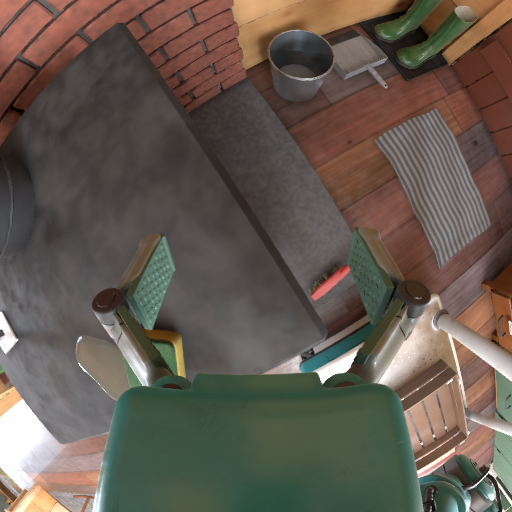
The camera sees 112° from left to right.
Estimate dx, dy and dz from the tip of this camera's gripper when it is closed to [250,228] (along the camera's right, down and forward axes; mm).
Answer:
(-7, -23, 123)

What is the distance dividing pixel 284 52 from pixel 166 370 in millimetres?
1082

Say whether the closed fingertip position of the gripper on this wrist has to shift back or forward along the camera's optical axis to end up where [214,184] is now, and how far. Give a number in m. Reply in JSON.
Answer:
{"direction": "forward", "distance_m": 0.118}

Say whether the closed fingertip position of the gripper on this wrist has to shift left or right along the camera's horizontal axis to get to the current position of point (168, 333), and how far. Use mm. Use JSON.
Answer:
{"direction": "left", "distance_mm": 99}

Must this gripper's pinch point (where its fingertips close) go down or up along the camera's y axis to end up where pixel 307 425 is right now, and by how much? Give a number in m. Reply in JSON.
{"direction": "down", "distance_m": 0.039}

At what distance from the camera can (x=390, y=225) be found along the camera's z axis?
3.160 ft

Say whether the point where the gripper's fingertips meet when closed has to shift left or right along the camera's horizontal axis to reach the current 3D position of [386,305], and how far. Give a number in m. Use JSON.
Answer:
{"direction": "right", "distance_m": 0.053}

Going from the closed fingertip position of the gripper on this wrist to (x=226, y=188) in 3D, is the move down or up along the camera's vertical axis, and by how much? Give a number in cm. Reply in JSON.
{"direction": "up", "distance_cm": 6.3}

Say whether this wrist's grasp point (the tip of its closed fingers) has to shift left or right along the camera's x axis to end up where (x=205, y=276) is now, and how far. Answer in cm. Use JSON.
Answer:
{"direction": "left", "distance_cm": 5.4}

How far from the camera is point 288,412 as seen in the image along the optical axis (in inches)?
1.88

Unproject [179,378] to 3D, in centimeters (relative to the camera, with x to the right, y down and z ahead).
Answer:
(-2.2, 3.5, 6.8)

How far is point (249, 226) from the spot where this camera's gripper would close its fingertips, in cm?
12.6

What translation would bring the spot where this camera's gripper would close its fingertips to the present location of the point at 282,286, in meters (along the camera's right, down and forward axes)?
(0.025, 0.036, 0.131)

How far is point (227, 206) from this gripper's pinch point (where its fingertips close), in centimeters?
13.2

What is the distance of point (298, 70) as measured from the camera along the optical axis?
2.886 feet

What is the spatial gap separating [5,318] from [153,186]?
1.209 ft

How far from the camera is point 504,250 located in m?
0.942

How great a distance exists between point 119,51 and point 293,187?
2.520ft

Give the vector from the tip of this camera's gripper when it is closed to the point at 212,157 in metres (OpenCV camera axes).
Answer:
(-0.046, -0.097, 0.118)

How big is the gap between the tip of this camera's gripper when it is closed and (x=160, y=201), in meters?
0.168
